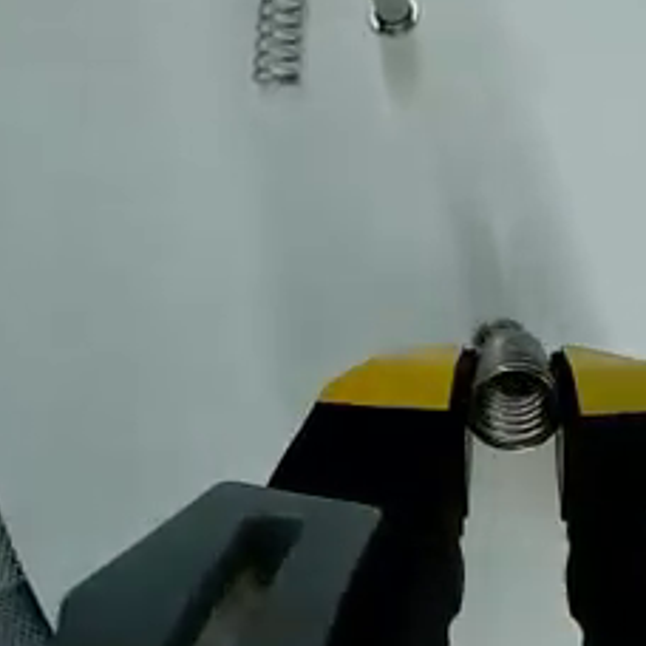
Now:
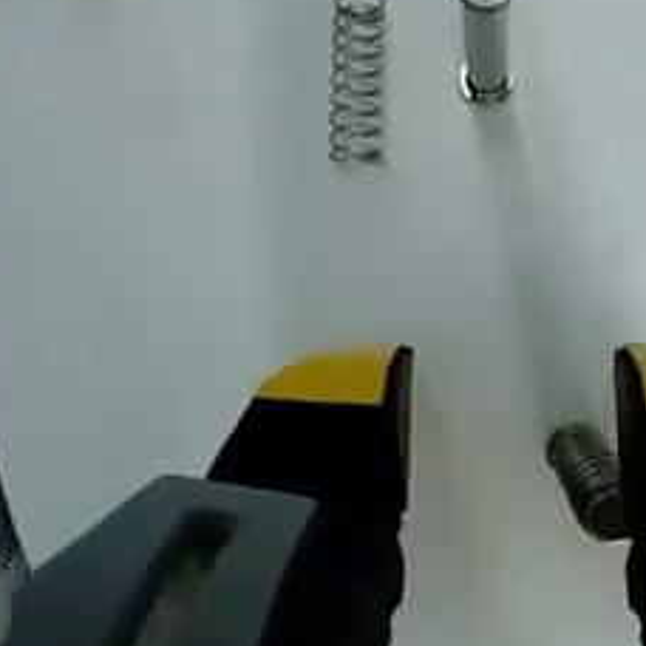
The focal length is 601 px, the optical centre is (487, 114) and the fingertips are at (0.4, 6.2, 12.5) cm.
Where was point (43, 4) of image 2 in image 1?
out of view
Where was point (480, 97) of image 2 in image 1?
[387, 28]
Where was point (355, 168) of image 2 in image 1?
[275, 89]
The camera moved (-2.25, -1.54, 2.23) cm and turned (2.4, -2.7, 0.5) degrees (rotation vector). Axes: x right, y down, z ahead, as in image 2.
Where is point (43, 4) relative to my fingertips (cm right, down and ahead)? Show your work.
Match in image 1: out of view, so can't triangulate
Depth ≈ 19.4 cm
Right of the camera ≈ -18.2 cm
Down from the camera ≈ -4.5 cm
From the fingertips = (right, down, depth) − fingertips = (-18.2, -4.5, 19.4) − (0.4, 6.2, 12.5) = (-18.6, -10.7, 6.9) cm
Between the fingers? no
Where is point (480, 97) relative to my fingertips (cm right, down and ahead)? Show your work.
Match in image 1: (387, 28)
Lens distortion: small
Without the rotation = (387, 28) rotated by (-2.4, 2.7, -0.5) degrees = (416, 55)
Shift in x = 416 − 480 = -64 px
Pixels from centre = 416 − 487 = -71 px
Depth = (focal length × move right − pixels from centre × move ahead) / shift = (601 × (-2.25) − (-71) × 2.23) / (-64) = (-1352.25 − (-158.33)) / (-64) = -1193.92 / (-64) = 18.7 cm
Right of the camera = (x − centre x) × depth / focal length = (480 − 487) × 18.7 / 601 = -0.2 cm
Down from the camera = (y − centre y) × depth / focal length = (97 − 114) × 18.7 / 601 = -0.5 cm
From the fingertips = (right, down, depth) − fingertips = (-0.2, -0.5, 18.7) − (0.4, 6.2, 12.5) = (-0.6, -6.7, 6.2) cm
Between the fingers? no
